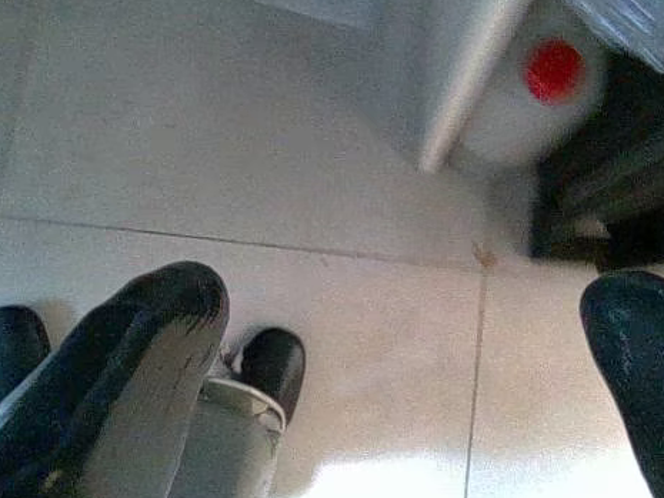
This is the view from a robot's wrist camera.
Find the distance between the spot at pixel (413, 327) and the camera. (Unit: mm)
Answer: ~677 mm
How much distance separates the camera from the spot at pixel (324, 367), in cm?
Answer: ~66.9 cm
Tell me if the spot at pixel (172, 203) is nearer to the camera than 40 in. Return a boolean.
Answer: true
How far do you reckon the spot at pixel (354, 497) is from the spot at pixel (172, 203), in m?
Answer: ~0.400 m
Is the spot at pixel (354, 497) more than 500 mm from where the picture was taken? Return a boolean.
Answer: true
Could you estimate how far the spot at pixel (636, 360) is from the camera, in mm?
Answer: ~86 mm
